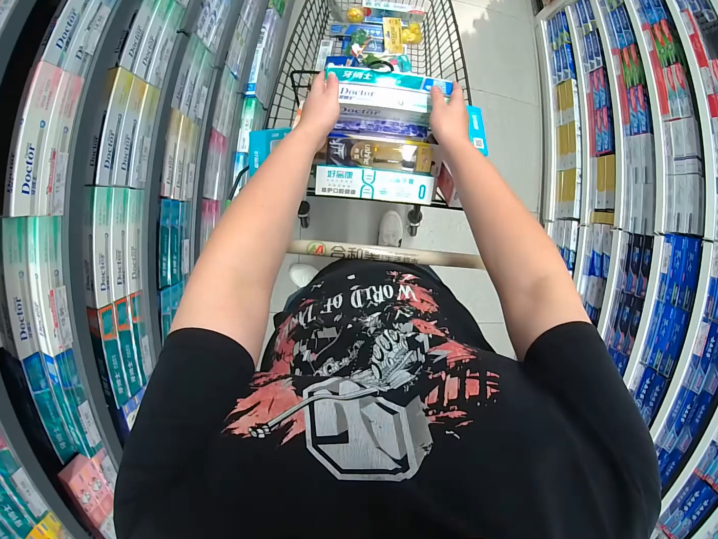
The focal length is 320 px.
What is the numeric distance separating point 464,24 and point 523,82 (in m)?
0.473

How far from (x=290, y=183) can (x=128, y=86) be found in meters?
0.458

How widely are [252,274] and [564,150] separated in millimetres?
1583

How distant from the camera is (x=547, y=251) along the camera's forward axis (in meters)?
0.312

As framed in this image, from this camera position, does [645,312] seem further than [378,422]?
Yes

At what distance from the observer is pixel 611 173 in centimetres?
97.0

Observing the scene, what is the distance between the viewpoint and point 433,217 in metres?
1.395

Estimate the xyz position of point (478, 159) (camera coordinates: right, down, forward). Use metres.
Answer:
(0.167, -0.154, 0.402)

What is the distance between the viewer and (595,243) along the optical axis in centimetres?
109.9

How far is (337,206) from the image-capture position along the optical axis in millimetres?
1411

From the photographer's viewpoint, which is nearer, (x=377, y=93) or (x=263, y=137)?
(x=377, y=93)

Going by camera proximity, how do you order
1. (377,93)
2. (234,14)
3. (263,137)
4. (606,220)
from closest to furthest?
(377,93)
(263,137)
(234,14)
(606,220)

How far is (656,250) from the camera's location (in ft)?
2.358

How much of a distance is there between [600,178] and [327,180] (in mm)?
1245

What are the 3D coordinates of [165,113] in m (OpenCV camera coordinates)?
(-0.465, -0.367, 0.580)

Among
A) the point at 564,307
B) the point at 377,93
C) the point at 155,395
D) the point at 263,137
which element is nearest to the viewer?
the point at 155,395

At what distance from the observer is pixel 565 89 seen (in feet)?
3.777

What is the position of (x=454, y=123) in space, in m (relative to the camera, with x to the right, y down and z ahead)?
(0.142, -0.220, 0.424)

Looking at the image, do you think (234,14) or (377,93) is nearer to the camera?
(377,93)

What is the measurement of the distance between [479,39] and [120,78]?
5.733 ft

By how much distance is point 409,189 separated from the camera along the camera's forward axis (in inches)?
21.64

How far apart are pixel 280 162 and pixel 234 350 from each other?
229 millimetres

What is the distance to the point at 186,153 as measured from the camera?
0.755 m
